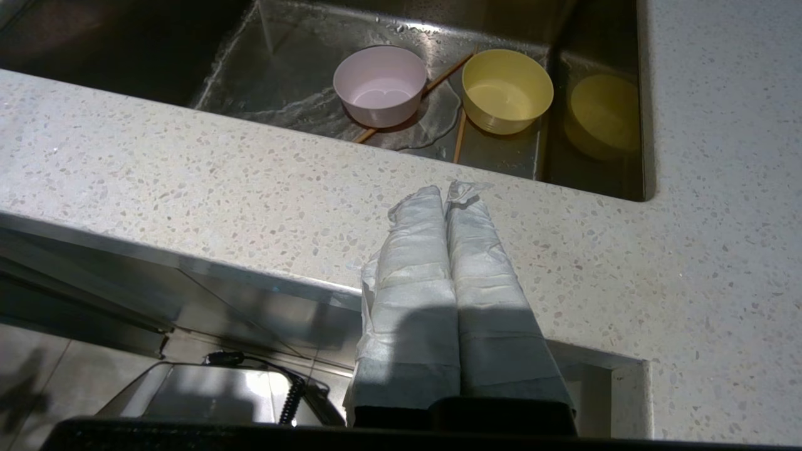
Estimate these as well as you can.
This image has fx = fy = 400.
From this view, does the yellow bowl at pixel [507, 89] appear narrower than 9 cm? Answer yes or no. No
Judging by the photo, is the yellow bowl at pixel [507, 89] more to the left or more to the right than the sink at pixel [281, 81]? Right
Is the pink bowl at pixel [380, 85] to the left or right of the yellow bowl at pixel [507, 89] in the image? Left
